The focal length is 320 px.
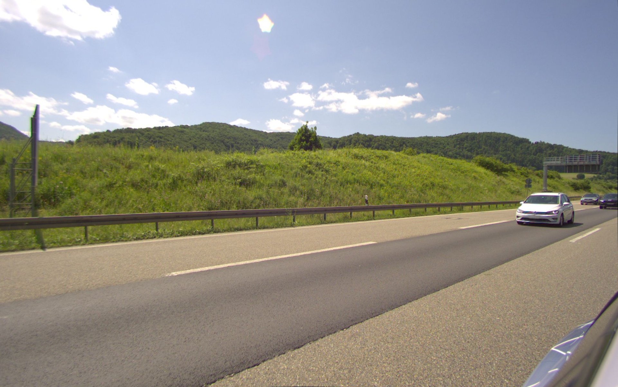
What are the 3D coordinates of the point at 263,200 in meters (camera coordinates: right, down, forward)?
(-2.28, 0.54, 17.55)

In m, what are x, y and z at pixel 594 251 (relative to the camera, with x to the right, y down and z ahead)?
(7.29, 1.48, 8.04)

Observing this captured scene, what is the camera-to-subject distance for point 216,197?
51.6 ft

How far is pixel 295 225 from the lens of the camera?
14073 millimetres

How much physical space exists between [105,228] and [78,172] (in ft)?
16.7

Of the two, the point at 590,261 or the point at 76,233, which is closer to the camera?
the point at 590,261

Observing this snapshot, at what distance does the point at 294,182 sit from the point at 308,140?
23301mm

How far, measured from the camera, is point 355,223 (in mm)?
14964

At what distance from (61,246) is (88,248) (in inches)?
36.8

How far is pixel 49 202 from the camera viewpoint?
12.2 meters

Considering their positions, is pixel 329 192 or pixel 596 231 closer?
pixel 596 231

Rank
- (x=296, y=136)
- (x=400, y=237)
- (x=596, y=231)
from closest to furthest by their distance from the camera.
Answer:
(x=400, y=237)
(x=596, y=231)
(x=296, y=136)

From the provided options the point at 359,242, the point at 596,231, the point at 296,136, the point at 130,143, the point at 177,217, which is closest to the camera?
the point at 359,242

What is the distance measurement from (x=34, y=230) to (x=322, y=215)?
36.4 feet

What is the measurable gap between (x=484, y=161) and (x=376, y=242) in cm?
6211

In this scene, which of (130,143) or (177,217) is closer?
(177,217)

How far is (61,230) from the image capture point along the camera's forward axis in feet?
34.8

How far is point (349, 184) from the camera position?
936 inches

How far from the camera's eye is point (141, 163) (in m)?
16.1

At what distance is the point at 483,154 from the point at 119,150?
65351 millimetres

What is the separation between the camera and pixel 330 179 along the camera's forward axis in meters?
23.5

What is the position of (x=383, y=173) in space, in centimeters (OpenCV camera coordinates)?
(702, -143, 2860)

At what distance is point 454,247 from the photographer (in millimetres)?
8571
